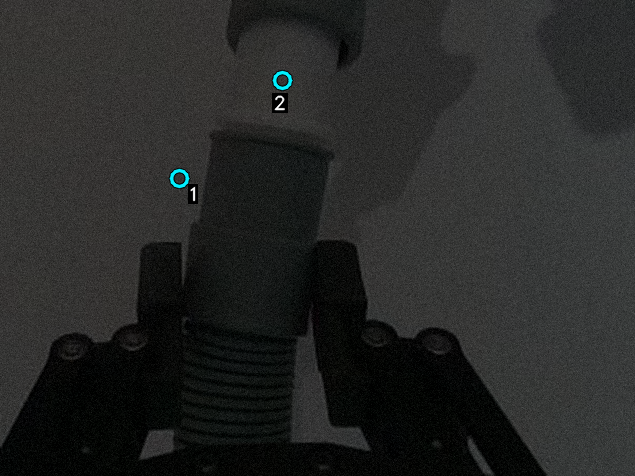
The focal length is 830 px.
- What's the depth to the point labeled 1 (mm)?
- about 317 mm
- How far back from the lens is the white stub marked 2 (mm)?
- about 164 mm
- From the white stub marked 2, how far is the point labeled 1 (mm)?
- about 161 mm
